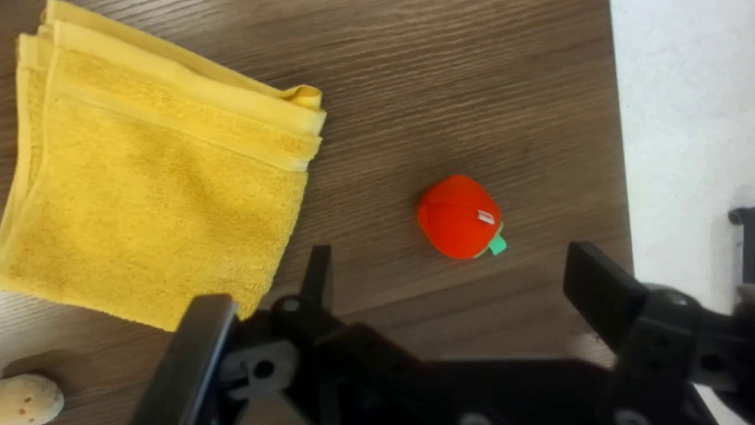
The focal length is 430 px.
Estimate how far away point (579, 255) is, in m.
0.147
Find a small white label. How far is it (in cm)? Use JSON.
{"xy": [486, 216], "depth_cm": 27.2}
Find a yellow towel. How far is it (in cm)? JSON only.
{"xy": [160, 172], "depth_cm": 27.1}
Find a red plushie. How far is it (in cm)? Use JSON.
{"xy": [454, 219], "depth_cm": 27.6}
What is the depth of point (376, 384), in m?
0.082
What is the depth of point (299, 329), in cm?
10.3
